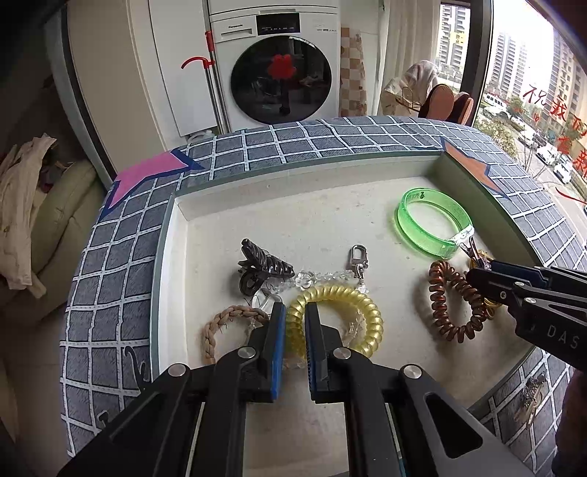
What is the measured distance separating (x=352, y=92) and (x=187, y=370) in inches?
54.55

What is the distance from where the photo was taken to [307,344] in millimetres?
88

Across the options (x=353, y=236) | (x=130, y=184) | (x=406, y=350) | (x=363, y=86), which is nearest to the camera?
(x=406, y=350)

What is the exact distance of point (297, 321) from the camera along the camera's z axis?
0.12m

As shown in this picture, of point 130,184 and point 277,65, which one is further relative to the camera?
point 277,65

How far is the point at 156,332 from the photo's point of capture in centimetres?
10.4

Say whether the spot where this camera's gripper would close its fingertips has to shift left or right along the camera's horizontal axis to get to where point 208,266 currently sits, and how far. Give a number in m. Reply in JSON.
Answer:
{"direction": "left", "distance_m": 0.066}

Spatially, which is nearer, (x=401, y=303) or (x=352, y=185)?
(x=401, y=303)

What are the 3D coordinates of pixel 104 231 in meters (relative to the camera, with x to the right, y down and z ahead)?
(-0.234, -0.024, 0.203)

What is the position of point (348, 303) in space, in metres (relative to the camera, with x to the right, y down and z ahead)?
(0.032, 0.032, 0.134)

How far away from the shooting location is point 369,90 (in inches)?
41.30

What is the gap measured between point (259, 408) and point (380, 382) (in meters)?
0.08

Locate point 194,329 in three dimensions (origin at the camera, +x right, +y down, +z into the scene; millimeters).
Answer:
(-67, 52, 134)

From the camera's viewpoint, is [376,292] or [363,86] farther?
[363,86]

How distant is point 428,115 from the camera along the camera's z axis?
2.032 feet

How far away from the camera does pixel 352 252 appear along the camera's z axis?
0.16 meters

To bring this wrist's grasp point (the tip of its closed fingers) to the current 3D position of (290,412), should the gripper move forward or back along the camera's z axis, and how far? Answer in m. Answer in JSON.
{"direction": "back", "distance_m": 0.028}

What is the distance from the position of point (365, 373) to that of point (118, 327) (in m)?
0.18

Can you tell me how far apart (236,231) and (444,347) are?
0.18 metres

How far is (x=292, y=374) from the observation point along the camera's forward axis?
0.12 meters

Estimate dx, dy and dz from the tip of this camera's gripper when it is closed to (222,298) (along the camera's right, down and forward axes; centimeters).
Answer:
(-5.0, -0.2, 1.7)

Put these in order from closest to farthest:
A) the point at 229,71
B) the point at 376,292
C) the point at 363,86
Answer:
the point at 376,292 → the point at 229,71 → the point at 363,86

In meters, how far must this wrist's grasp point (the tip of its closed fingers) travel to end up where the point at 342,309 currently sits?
0.03

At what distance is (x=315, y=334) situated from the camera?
9.2cm

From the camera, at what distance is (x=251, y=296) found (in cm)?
14.2

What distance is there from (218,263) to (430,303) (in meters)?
0.16

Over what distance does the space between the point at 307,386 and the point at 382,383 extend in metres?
0.06
